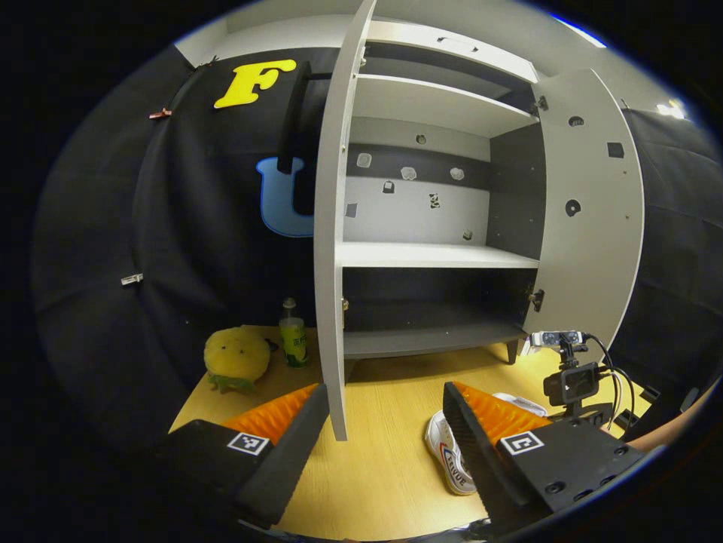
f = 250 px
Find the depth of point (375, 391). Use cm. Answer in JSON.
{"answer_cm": 49.0}
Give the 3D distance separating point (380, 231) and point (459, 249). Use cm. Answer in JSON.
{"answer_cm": 23.0}
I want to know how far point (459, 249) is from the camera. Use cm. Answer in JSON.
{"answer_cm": 60.2}
